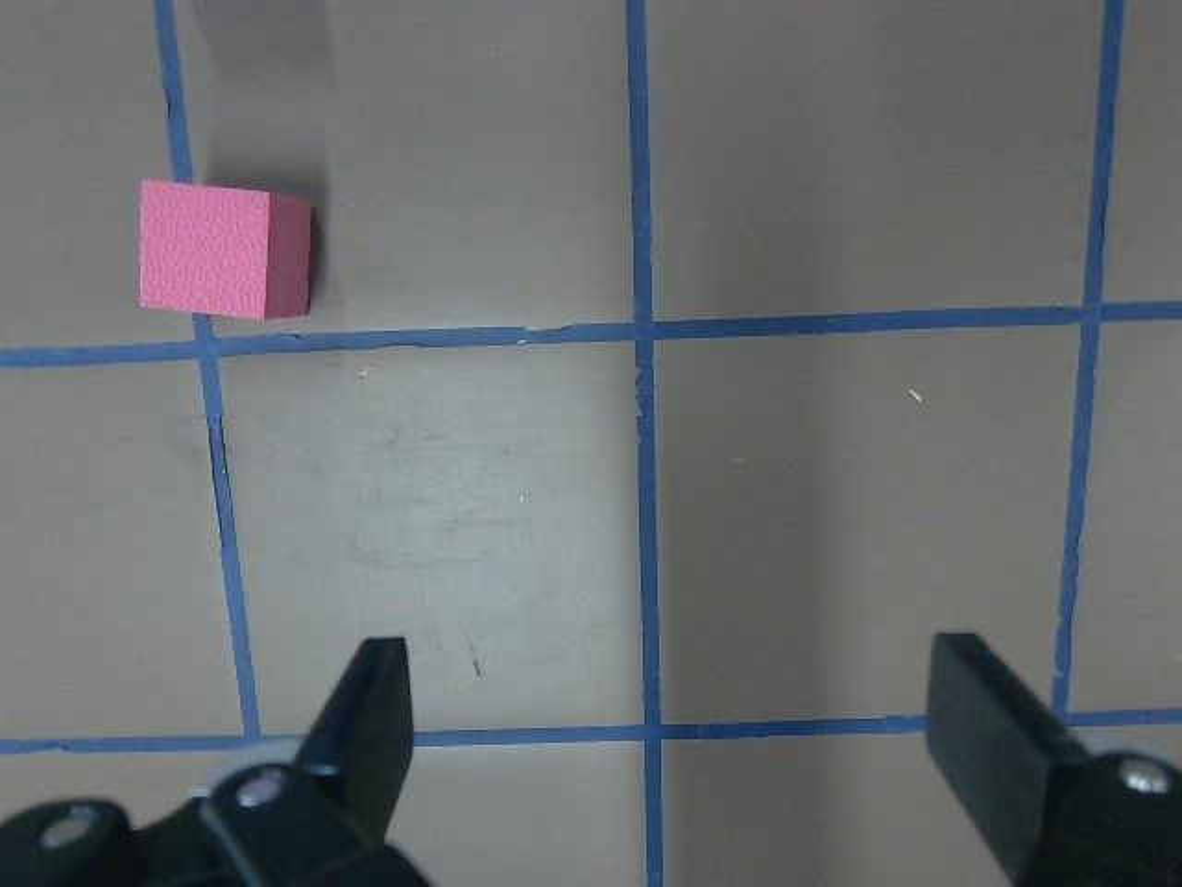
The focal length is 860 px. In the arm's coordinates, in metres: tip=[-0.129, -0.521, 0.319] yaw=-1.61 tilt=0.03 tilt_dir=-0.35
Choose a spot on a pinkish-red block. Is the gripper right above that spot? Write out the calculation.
Pinkish-red block: at (222, 252)
Going straight down, the gripper lands at: (635, 407)
Gap right in the image ≈ -0.192 m
Gap up in the image ≈ 0.086 m
Image right, in the arm's axes = (cos(yaw), sin(yaw)) = (cos(-1.61), sin(-1.61)) = (-0.039, -0.999)
Image up, in the arm's axes = (-sin(yaw), cos(yaw)) = (0.999, -0.039)
Move = gap right × image right + gap up × image up = -0.192 × (-0.039, -0.999) + 0.086 × (0.999, -0.039) = (0.093, 0.188) m
New position = tip + move = (-0.129, -0.521) + (0.093, 0.188) = (-0.036, -0.333) m
Distance to move = √(0.093² + 0.188²) = 0.210 m
Lined up (within 0.02 m)? 0.210 ≥ 0.02, so no
